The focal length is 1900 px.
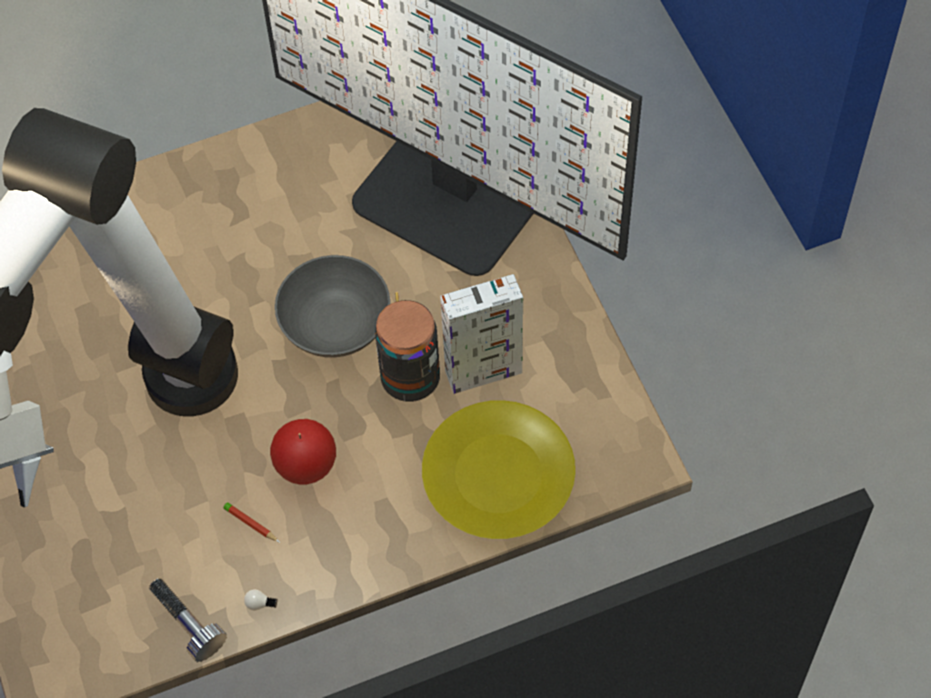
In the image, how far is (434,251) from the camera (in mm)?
2504

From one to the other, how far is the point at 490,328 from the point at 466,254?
0.23 meters

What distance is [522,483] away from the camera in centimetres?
234.2

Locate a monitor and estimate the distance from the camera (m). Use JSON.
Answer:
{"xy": [465, 124], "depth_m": 2.363}

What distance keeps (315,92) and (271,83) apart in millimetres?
1256

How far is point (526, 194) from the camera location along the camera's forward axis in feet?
7.92

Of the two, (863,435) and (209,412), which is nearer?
(209,412)

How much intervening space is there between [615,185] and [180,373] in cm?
57.6

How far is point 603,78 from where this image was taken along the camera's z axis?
2126mm

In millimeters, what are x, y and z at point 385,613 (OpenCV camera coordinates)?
(-134, 446, 3200)

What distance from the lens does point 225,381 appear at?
238.7 centimetres

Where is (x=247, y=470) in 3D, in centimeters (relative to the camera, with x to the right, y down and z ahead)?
(-27.1, 15.1, 236.4)

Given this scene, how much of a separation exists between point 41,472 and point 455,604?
1019 millimetres

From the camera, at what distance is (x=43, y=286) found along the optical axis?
2502 millimetres

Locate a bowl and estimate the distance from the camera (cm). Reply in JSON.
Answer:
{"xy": [331, 305], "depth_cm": 247.4}

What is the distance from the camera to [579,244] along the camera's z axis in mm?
3552

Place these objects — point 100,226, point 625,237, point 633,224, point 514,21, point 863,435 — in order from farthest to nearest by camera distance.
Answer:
point 514,21 > point 633,224 > point 863,435 > point 625,237 > point 100,226

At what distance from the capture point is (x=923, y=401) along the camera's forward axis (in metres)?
3.38

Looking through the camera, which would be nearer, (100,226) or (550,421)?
(100,226)
